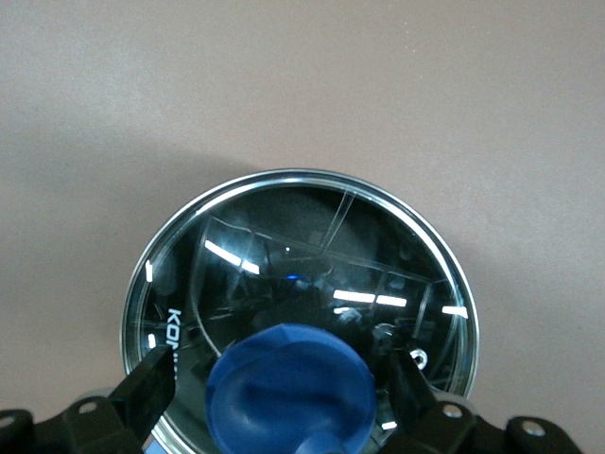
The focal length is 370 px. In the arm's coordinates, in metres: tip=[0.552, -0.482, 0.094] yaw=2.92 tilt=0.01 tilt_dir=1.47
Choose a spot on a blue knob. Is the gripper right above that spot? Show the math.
Blue knob: at (288, 402)
Where the gripper would land: (282, 369)
Gap right in the picture ≈ 0.005 m
Gap up in the picture ≈ 0.002 m
Picture right, in the arm's axes = (cos(yaw), sin(yaw)) = (cos(2.92), sin(2.92)) = (-0.976, 0.220)
Picture up, in the arm's axes = (-sin(yaw), cos(yaw)) = (-0.220, -0.976)
Move = gap right × picture right + gap up × picture up = 0.005 × (-0.976, 0.220) + 0.002 × (-0.220, -0.976) = (-0.005, -0.001) m
Target = tip + move = (0.552, -0.482) + (-0.005, -0.001) = (0.547, -0.483) m
Distance to move = √((-0.005)² + (-0.001)²) = 0.005 m
Lined up (within 0.02 m)? 0.005 < 0.02, so yes
